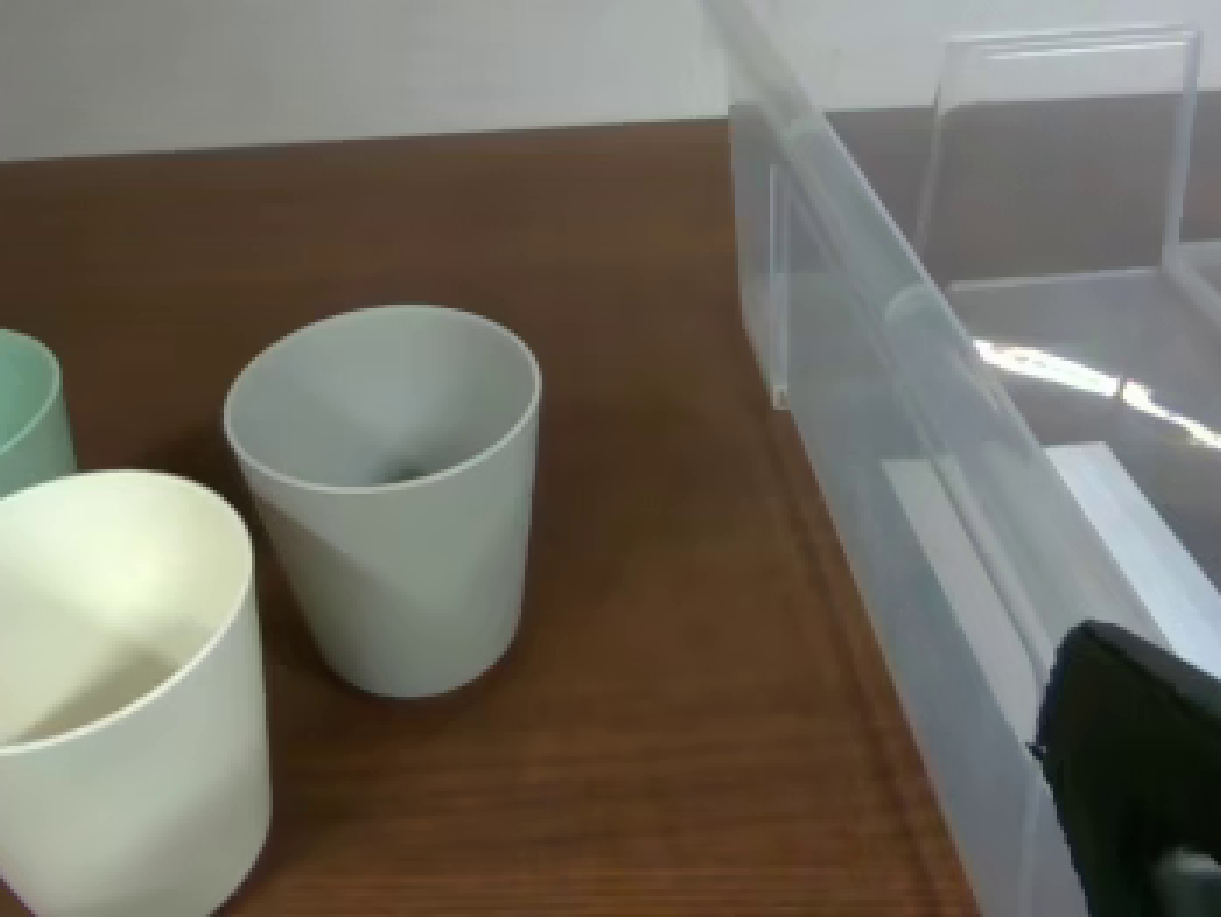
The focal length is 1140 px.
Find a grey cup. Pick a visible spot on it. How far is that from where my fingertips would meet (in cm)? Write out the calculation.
Where the fingertips would meet: at (503, 692), depth ~ 9.5 cm
Grey cup: at (383, 411), depth ~ 32.3 cm
Ahead = object depth - fingertip depth = 32.3 - 9.5 = 22.8 cm
Right of the fingertips ~ -3.7 cm
Down from the fingertips ~ 0.0 cm
Straight-line distance = sqrt(ahead**2 + right**2 + down**2) = sqrt(22.8**2 + (-3.7)**2 + 0.0**2) = 23.1 cm
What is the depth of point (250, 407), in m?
0.289
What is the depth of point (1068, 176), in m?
0.442
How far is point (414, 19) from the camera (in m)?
0.604
